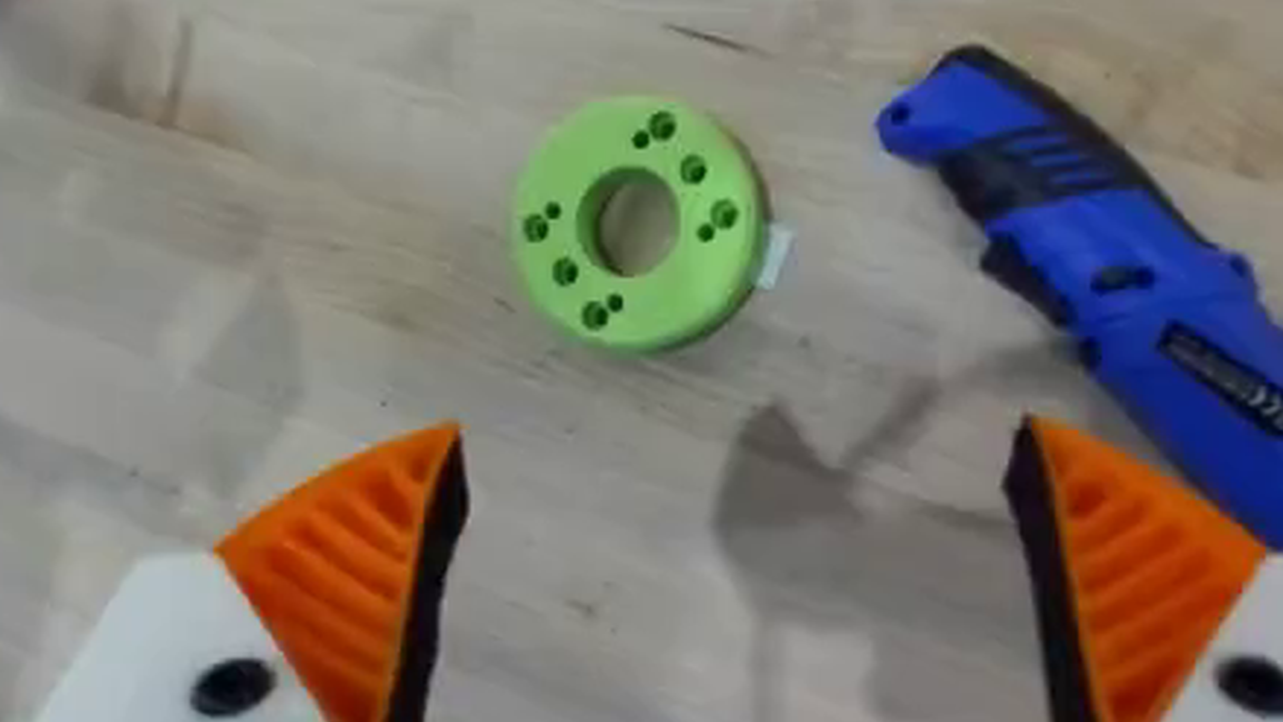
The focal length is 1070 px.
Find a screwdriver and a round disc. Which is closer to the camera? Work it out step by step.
Screwdriver: at (1158, 331), depth ≈ 30.6 cm
Round disc: at (632, 220), depth ≈ 38.9 cm
Comparison: 30.6 < 38.9
Closer: screwdriver
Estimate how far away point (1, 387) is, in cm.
45.8
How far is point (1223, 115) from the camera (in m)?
0.344
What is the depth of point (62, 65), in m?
0.451
